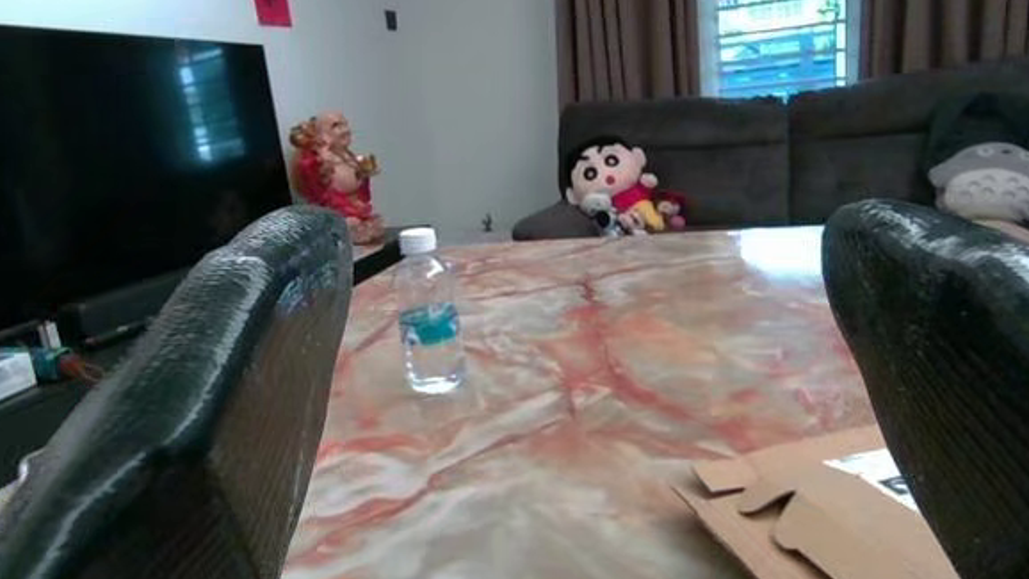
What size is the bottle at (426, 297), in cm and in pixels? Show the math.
True span ≈ 13.9 cm
Edge pixels: (418, 229), (438, 392)
Span in the image = √((438 - 418)² + (392 - 229)²) = 164 px
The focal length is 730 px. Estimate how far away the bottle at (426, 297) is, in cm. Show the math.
Depth = focal length × true span / span in the image = 730 × 13.9 / 164 = 61.9 cm
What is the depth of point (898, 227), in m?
0.083
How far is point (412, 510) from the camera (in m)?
0.441
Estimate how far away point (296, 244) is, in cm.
8.1
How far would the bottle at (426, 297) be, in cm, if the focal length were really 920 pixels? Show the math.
Depth = focal length × true span / span in the image = 920 × 13.9 / 164 = 78.0 cm
